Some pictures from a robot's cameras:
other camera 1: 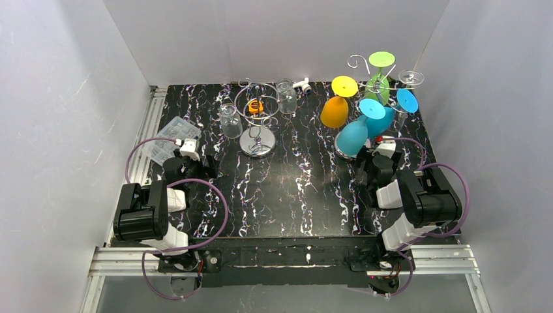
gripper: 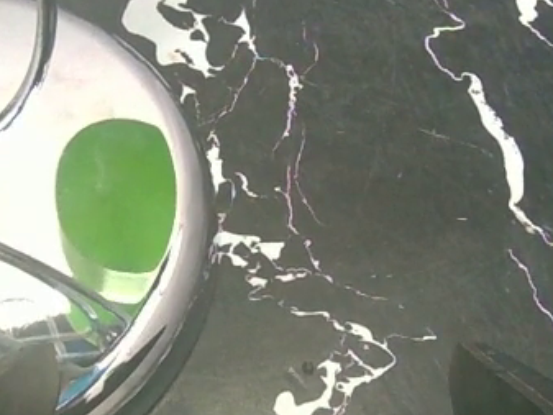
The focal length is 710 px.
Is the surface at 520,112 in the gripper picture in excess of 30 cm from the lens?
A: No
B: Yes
A
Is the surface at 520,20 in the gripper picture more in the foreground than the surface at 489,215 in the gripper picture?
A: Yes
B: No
B
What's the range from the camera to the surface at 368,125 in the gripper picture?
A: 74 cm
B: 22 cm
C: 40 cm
B
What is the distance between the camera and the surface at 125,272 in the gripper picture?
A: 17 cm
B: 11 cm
A
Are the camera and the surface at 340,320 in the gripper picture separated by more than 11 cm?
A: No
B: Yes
B
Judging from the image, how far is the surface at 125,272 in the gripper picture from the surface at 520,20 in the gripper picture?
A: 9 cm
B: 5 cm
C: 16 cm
C
